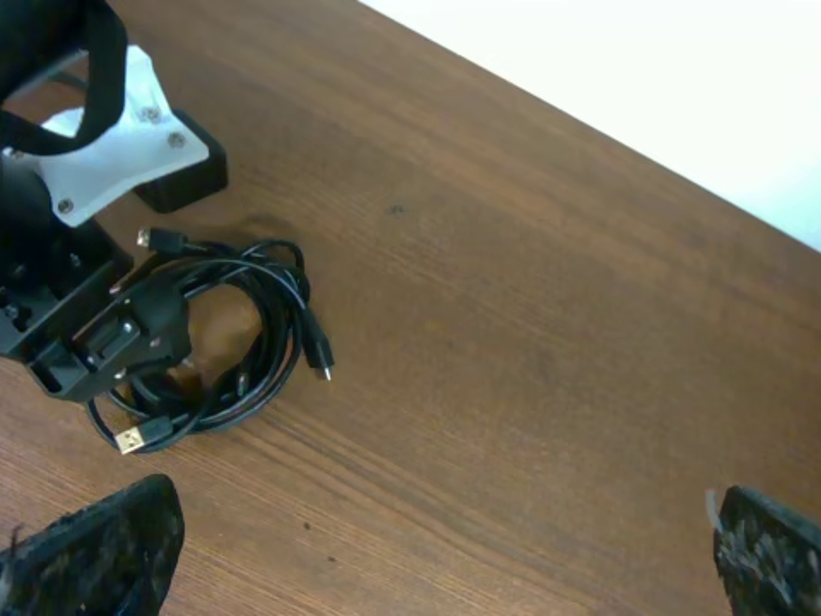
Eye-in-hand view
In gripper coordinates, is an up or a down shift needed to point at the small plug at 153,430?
Down
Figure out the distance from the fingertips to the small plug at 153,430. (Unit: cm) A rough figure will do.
Approximately 30 centimetres
